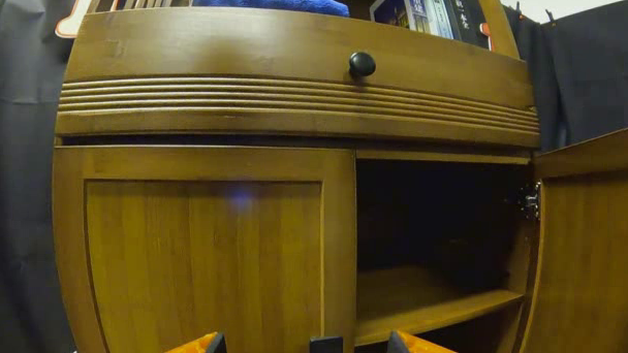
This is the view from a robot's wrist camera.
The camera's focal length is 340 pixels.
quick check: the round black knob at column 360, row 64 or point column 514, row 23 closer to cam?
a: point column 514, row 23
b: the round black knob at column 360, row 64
b

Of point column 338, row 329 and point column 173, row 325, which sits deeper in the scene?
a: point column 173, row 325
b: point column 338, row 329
b

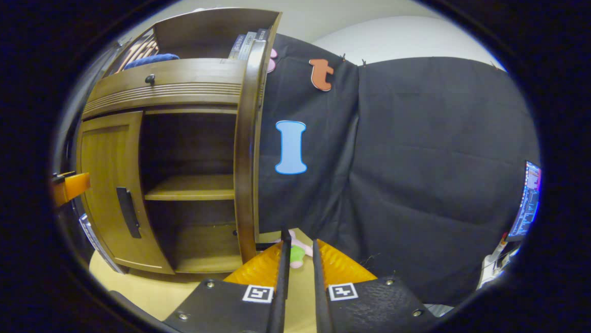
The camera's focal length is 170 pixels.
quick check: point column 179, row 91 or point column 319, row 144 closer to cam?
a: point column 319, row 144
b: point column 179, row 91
b

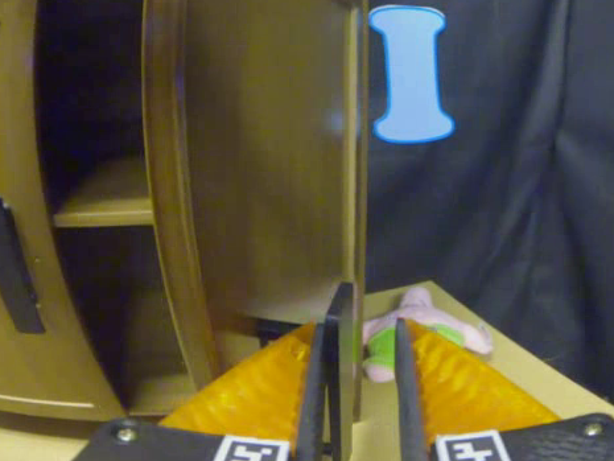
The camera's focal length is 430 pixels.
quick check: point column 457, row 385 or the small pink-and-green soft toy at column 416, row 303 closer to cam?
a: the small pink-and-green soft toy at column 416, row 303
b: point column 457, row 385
b

